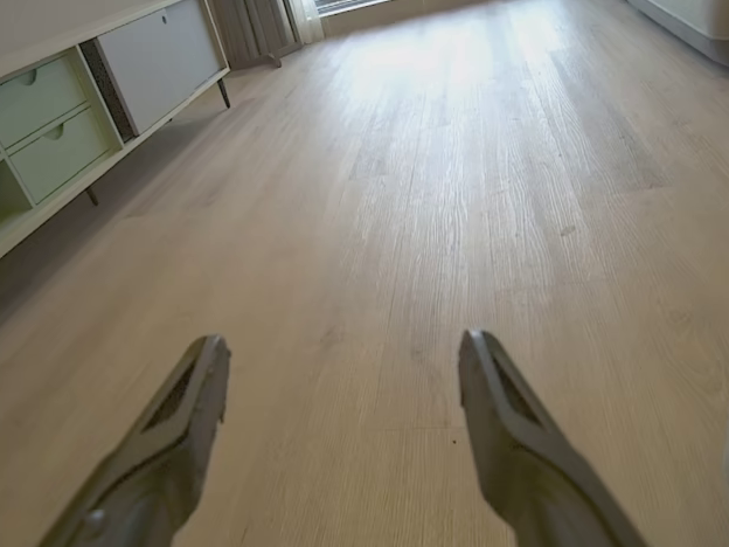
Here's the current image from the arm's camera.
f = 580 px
Depth reading at the point at (661, 123)? A rough figure will do. Use a full sentence. The estimated depth of the point at (661, 123) from the camera is 1.4 m.
Need to know if the point at (94, 56) is further from the camera than the point at (317, 101). no
Is the point at (173, 43) nearer than 3 m to the camera or not? yes
Which is nearer in depth, the point at (82, 165) or the point at (310, 440)? Use a full sentence. Of the point at (82, 165) and the point at (310, 440), the one in front from the camera's view is the point at (310, 440).
Is the point at (116, 167) out past 1.3 m from the camera? yes
